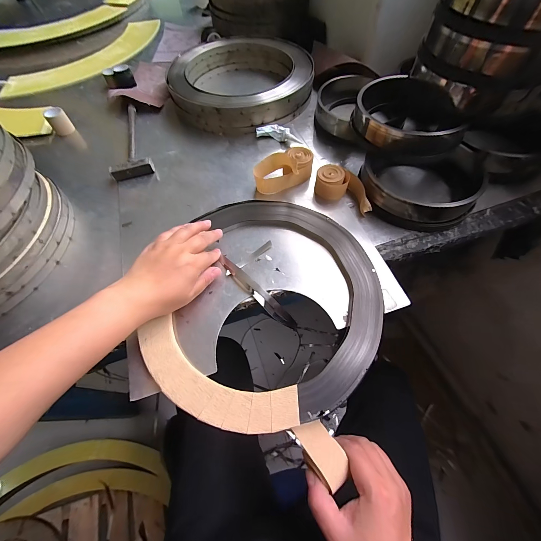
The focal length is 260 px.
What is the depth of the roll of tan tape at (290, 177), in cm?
45.1
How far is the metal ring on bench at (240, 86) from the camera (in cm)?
58.2
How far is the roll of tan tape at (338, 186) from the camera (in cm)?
42.2
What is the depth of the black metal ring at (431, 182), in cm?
41.6
